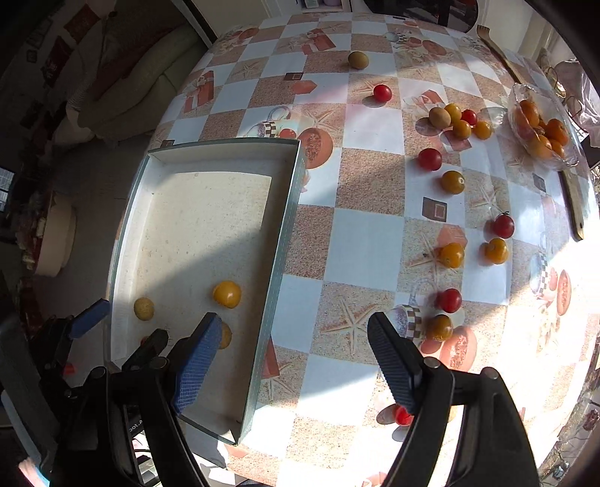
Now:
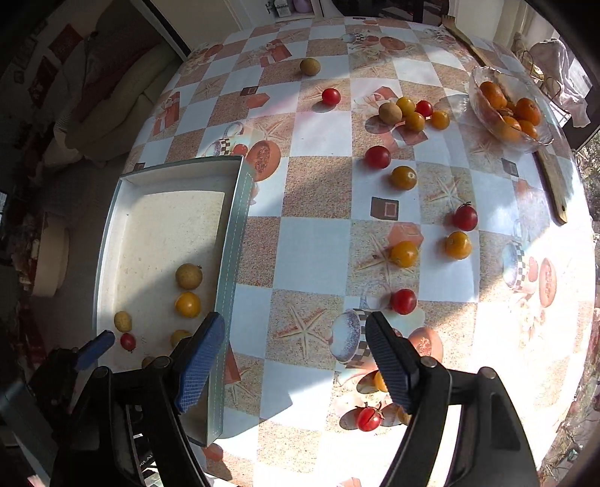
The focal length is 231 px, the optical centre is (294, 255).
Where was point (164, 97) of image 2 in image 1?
[195, 75]
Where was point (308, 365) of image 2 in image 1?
[354, 360]
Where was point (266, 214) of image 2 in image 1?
[318, 203]
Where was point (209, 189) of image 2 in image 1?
[253, 172]
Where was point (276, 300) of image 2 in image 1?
[326, 293]
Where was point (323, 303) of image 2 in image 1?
[375, 298]
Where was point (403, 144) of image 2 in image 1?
[450, 149]
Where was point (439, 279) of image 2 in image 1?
[479, 281]
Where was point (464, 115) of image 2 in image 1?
[500, 127]
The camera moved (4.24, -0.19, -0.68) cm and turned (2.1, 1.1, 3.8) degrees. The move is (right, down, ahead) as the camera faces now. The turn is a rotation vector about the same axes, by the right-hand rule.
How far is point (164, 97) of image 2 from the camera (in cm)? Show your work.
In image 1: (195, 75)
Lens distortion: too large to triangulate
Estimated depth ≈ 30.9 cm
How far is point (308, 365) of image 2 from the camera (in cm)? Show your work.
In image 1: (354, 360)
Lens distortion: too large to triangulate
Estimated depth ≈ 18.5 cm
